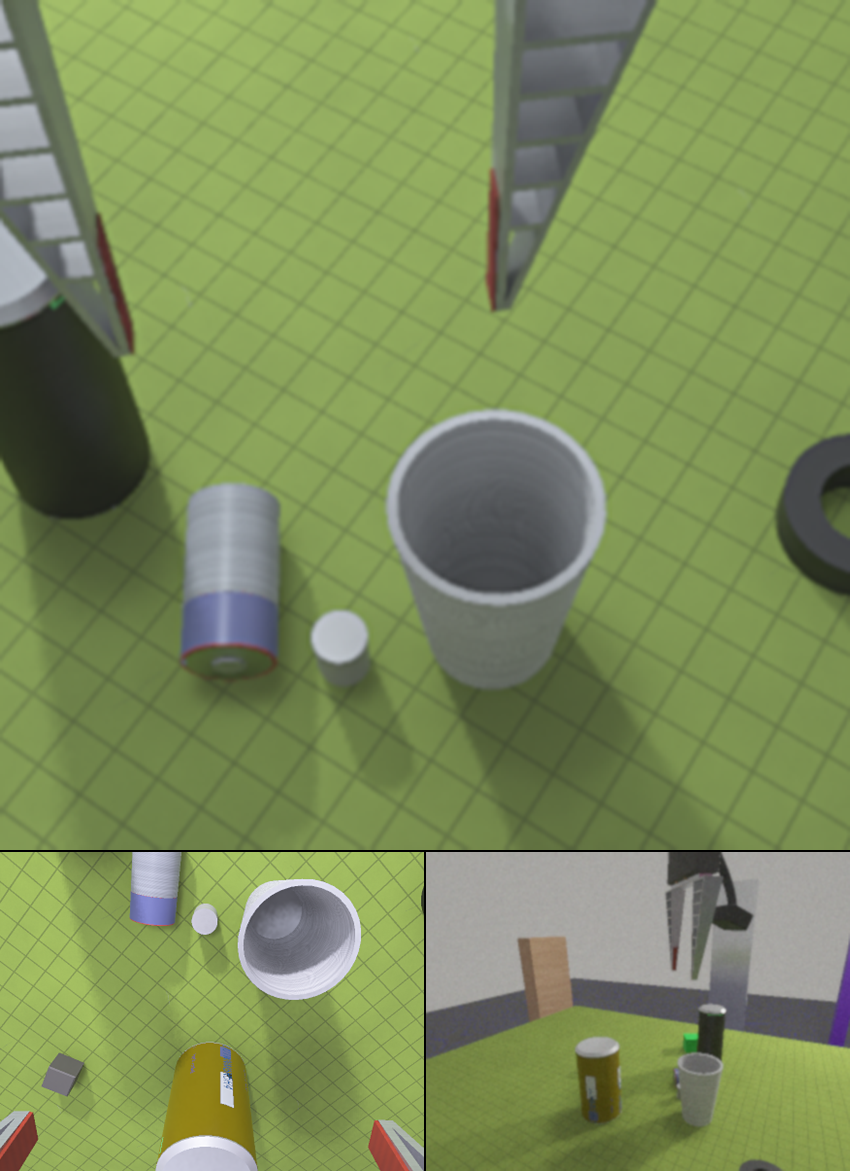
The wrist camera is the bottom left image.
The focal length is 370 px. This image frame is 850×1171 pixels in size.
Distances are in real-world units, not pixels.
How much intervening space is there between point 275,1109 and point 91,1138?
0.19 meters

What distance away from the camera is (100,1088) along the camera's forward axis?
355mm

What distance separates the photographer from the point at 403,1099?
0.35m

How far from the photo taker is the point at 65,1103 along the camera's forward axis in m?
0.36

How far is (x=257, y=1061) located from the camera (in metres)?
0.34

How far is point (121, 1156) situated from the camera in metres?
0.39

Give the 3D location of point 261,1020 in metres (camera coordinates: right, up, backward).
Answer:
(0.043, -0.008, -0.321)

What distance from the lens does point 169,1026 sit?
0.33m

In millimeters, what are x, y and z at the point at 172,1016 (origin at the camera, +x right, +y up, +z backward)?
(-35, -5, -321)

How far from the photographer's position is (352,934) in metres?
0.20

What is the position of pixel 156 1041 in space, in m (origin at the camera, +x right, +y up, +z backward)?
(-0.051, -0.028, -0.332)

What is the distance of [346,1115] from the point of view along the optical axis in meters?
0.36

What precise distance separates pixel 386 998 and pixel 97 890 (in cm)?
25.1

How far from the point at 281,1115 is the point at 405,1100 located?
0.12m

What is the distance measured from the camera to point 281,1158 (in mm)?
390

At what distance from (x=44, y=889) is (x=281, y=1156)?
13.22 inches
